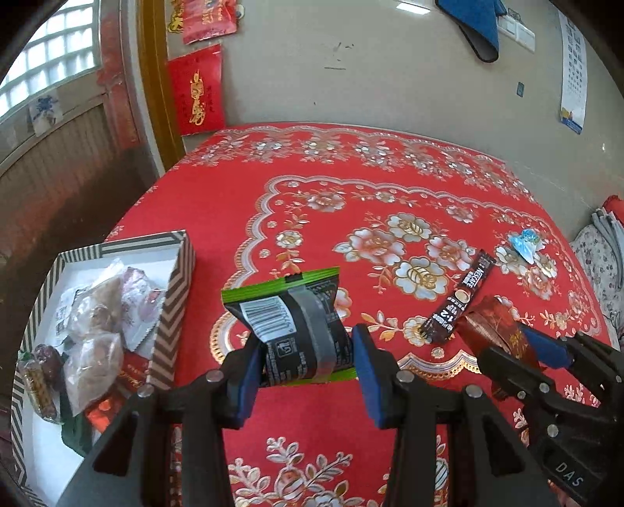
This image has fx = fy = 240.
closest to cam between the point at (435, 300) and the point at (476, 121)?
point at (435, 300)
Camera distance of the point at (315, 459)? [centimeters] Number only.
12.0
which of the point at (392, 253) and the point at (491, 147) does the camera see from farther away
point at (491, 147)
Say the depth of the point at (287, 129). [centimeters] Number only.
50.3
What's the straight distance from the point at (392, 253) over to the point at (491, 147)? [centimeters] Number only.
65.5
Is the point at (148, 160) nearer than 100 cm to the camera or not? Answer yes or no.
yes
